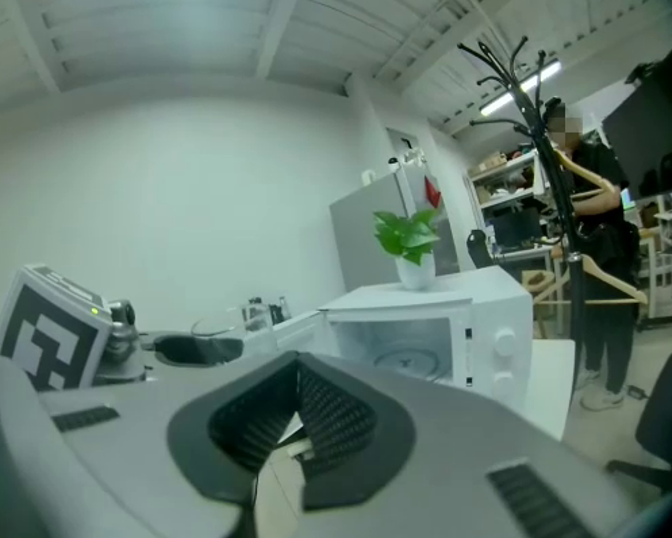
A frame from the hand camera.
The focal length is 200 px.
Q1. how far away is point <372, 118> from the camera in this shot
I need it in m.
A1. 1.501 meters

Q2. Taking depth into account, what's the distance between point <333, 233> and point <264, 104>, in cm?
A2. 109.1 centimeters

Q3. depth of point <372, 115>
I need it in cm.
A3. 149.2 centimeters

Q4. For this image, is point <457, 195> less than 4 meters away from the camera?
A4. Yes

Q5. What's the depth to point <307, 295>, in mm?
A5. 1209 millimeters

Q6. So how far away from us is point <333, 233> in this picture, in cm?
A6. 134.8 centimeters

